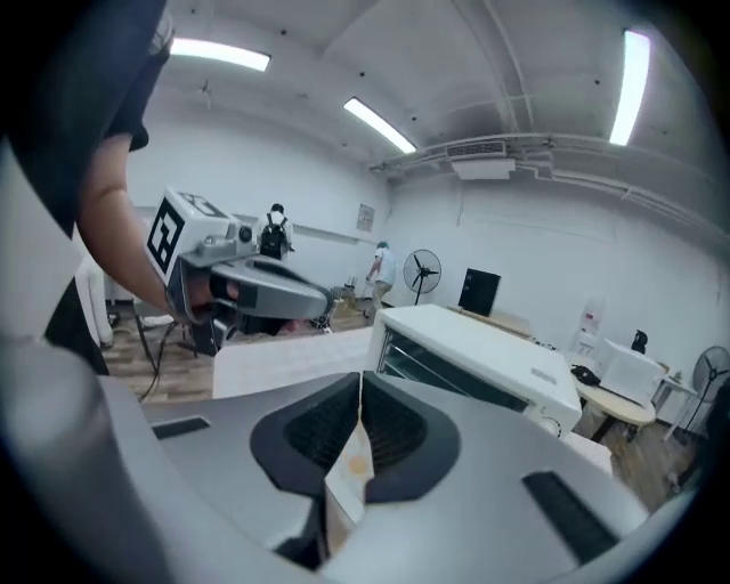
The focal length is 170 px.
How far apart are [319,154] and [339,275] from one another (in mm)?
2442

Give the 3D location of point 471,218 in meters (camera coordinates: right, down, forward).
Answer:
(1.885, -1.272, 2.678)

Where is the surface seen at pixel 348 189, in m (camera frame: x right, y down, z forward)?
(-0.366, -2.037, 3.226)

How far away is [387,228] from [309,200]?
77.62 inches

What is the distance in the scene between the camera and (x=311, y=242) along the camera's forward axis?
10.279 feet

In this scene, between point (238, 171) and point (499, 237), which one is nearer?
point (238, 171)

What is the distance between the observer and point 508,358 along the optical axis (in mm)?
240

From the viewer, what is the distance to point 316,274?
133.29 inches

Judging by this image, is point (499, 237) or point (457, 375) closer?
point (457, 375)

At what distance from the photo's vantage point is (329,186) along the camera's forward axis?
2.962 meters

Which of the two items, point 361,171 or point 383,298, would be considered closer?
point 361,171

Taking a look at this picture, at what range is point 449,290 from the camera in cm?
301.5

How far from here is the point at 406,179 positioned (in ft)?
11.878

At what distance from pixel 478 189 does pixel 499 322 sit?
2.390m

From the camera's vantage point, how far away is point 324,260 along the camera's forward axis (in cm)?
340.7

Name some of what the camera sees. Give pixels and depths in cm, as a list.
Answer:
- oven (480, 354): 24.9 cm

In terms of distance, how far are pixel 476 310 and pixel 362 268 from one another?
8.901 ft

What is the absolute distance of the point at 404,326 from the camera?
1.117 ft
